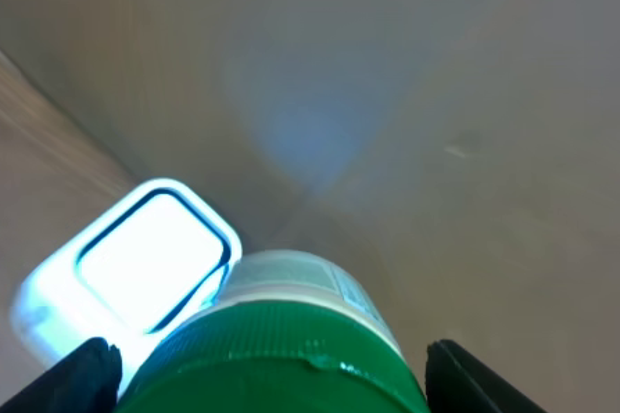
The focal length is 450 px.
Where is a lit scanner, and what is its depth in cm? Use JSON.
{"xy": [128, 277], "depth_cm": 26.8}
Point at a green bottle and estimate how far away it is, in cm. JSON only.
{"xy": [275, 354], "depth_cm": 6.9}
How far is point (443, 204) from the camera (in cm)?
26.6
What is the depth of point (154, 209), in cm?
28.8
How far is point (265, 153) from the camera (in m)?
0.317
